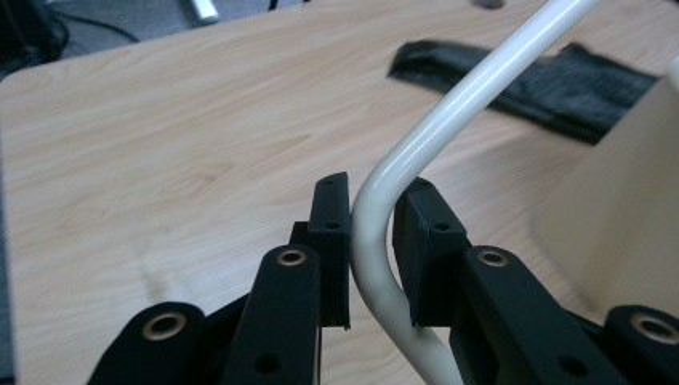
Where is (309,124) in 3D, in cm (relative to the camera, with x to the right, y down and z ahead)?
(-2.7, -6.3, 31.9)

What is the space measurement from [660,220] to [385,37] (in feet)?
1.015

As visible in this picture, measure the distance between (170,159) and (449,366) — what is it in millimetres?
271

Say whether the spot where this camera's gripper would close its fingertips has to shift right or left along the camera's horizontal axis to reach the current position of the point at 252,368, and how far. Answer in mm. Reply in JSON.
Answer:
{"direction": "left", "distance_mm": 22}

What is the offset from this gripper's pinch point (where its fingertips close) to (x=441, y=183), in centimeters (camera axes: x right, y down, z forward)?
(7.6, -1.5, 17.8)

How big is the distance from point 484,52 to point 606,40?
0.200 m

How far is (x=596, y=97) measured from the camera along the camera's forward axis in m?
0.326

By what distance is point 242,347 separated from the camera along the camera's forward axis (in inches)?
2.02

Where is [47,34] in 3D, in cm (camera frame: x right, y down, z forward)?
(-98.0, -53.1, 115.8)

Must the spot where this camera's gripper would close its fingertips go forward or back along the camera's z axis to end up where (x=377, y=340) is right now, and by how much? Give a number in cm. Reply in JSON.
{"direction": "forward", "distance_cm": 10.9}

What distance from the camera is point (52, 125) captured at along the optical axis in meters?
0.301

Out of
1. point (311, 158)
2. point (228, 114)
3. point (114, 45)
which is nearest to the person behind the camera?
point (311, 158)

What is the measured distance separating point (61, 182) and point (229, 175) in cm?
13.0

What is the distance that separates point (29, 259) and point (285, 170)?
18.8 cm

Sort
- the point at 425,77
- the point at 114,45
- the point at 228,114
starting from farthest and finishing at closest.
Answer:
the point at 114,45, the point at 425,77, the point at 228,114

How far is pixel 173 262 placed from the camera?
24.3 centimetres

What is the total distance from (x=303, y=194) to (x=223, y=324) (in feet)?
0.702

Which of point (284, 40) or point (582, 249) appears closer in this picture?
point (582, 249)

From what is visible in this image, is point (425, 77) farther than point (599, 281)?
Yes

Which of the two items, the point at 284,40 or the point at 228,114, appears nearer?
the point at 228,114

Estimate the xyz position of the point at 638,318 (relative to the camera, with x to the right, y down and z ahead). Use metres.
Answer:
(0.052, 0.022, 0.060)

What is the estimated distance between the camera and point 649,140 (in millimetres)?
183

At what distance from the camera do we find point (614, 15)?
0.455m

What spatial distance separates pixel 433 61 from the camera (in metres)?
0.346

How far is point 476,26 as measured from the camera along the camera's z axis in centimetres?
42.1

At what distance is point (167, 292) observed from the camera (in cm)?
23.1

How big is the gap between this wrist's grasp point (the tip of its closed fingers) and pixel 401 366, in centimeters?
14.6
